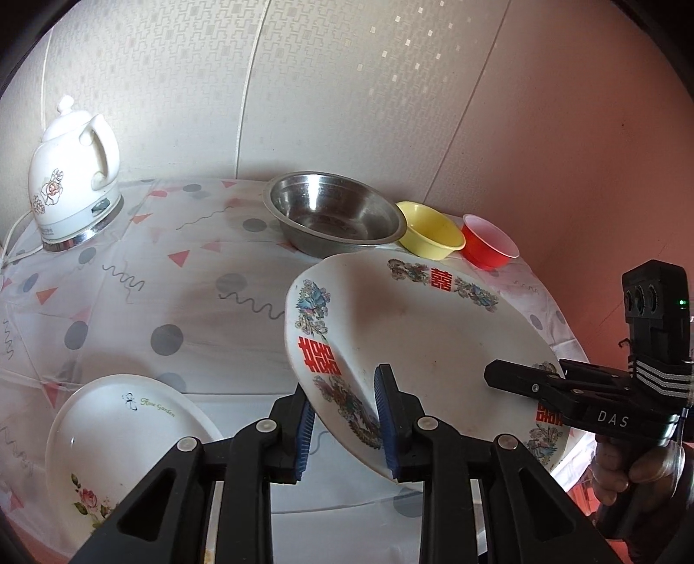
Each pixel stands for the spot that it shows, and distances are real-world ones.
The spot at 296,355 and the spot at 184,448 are 61 mm apart.
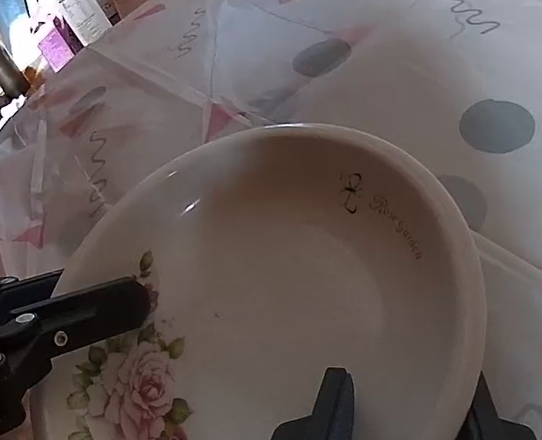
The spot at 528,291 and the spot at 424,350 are 42 mm apart.
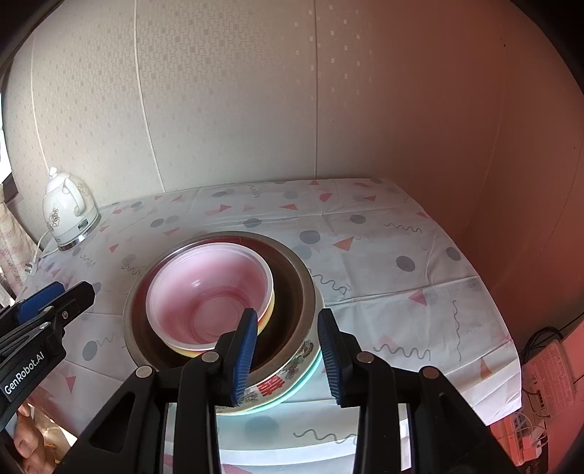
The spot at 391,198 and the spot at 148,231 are 495 mm apart.
